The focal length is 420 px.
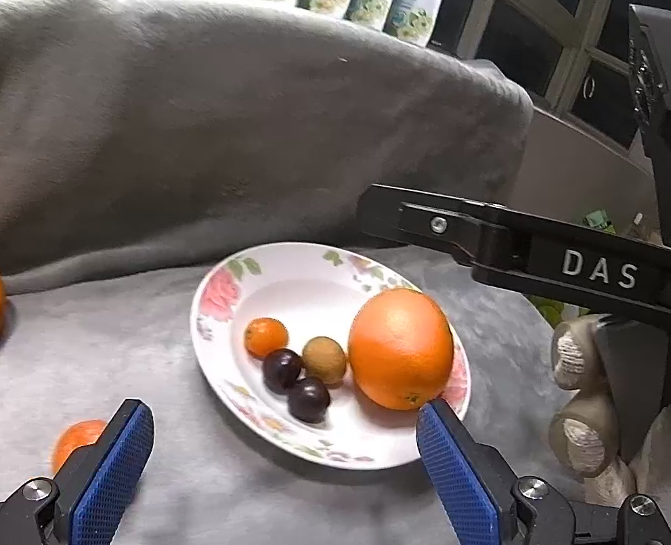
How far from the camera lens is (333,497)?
0.191 meters

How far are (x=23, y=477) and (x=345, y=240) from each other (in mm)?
317

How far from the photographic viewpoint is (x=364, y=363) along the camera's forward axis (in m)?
0.226

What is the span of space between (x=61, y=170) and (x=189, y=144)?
3.29 inches

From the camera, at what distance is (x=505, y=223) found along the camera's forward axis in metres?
0.093

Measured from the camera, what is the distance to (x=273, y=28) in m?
0.230

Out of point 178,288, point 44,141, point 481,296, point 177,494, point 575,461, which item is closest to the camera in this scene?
point 575,461

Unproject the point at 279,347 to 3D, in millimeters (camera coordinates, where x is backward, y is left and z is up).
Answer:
(-243, 33, -45)

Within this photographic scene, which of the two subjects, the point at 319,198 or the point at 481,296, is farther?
the point at 481,296

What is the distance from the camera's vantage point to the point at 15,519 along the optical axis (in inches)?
2.04

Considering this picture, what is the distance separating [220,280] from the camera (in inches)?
10.08

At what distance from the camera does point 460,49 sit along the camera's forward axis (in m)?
1.270

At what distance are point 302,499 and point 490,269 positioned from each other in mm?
155

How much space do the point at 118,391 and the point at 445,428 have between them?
177 mm

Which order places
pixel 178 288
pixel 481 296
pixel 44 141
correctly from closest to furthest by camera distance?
pixel 44 141, pixel 178 288, pixel 481 296

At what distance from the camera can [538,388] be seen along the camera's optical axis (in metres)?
0.312

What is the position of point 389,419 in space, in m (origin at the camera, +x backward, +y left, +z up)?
(-0.235, -0.034, -0.086)

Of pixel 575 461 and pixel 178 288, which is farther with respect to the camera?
pixel 178 288

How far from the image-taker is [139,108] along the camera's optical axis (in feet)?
0.686

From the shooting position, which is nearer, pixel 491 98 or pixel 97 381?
pixel 97 381

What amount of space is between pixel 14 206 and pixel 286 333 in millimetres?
192

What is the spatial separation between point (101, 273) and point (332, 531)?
0.228 m

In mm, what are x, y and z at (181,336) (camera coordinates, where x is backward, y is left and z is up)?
(-245, 95, -39)
